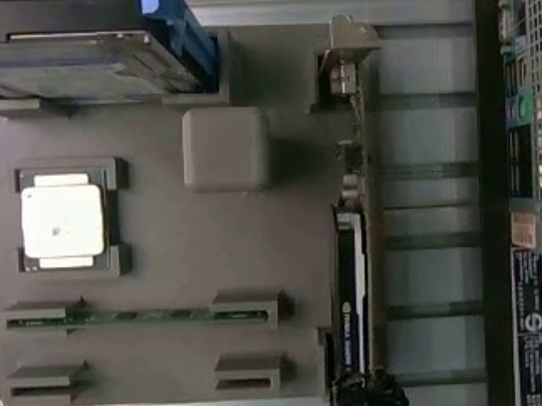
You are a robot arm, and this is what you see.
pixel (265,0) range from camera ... 0.372 m
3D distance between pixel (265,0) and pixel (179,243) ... 0.144 m
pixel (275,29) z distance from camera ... 0.367 m
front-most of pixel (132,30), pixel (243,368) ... pixel (132,30)
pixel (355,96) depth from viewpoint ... 0.294 m
